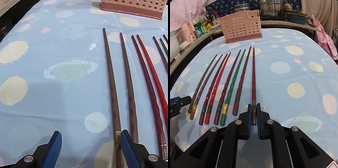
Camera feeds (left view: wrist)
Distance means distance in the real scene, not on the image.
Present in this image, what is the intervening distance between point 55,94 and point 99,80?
2.32 inches

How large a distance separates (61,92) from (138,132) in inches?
4.00

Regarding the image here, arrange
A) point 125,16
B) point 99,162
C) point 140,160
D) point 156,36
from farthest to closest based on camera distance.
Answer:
point 125,16
point 156,36
point 99,162
point 140,160

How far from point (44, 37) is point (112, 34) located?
5.03 inches

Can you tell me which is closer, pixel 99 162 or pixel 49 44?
pixel 99 162

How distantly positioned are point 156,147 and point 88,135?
0.255 ft

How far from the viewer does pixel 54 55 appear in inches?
7.88

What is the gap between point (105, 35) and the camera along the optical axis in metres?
0.23

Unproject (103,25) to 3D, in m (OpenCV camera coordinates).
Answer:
(0.040, -0.124, 0.257)

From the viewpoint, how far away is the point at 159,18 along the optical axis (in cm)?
30.5

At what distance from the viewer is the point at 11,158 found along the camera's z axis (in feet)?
0.36

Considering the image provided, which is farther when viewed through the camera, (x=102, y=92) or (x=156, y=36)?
(x=156, y=36)

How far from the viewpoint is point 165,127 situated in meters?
0.13

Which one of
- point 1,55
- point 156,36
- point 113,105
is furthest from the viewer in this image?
point 156,36

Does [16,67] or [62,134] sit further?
[16,67]

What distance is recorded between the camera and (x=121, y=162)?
0.359ft

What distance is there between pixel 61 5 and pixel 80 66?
265 mm

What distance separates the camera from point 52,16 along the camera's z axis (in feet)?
0.95

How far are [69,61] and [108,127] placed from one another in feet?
0.36

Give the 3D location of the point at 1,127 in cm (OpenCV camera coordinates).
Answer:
(-10.1, 4.9, 13.1)

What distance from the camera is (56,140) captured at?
100mm

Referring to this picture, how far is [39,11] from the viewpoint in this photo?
1.048 feet

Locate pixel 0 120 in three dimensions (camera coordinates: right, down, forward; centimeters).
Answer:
(-10.5, 4.3, 13.6)
